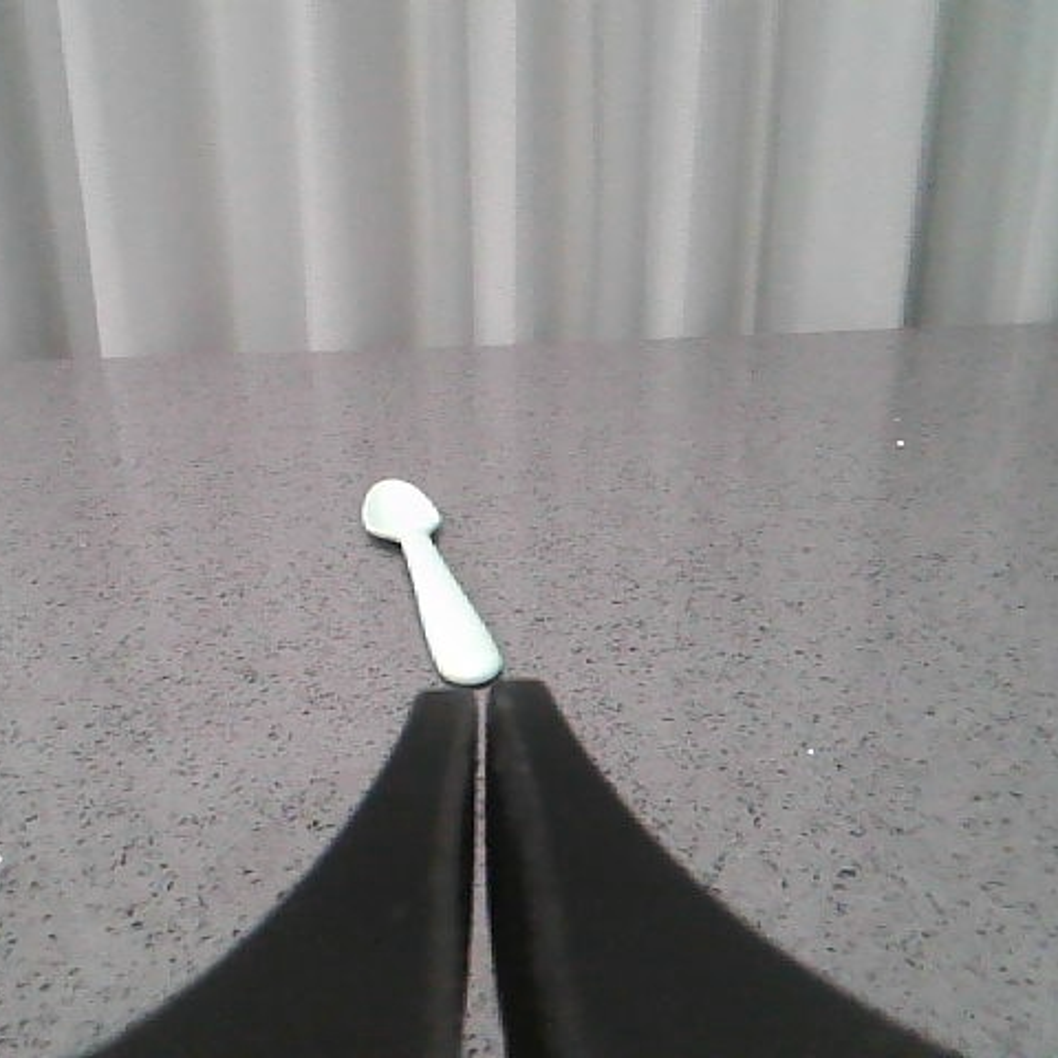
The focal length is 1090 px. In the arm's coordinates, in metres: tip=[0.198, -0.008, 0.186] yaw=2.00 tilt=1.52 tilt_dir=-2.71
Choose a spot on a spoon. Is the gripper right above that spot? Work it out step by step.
Spoon: pixel (428, 576)
Going straight down, the gripper lands: below the image
Gap right in the image ~ -0.014 m
Gap up in the image ~ 0.263 m
Image right, in the arm's axes = (cos(yaw), sin(yaw)) = (cos(2.00), sin(2.00)) = (-0.416, 0.909)
Image up, in the arm's axes = (-sin(yaw), cos(yaw)) = (-0.909, -0.416)
Move = gap right * image right + gap up * image up = -0.014 * (-0.416, 0.909) + 0.263 * (-0.909, -0.416) = (-0.233, -0.122) m
New position = tip + move = (0.198, -0.008) + (-0.233, -0.122) = (-0.035, -0.130) m
Length of the move = sqrt((-0.233)**2 + (-0.122)**2) = 0.263 m
Lined up (within 0.02 m)? 0.263 >= 0.02, so no
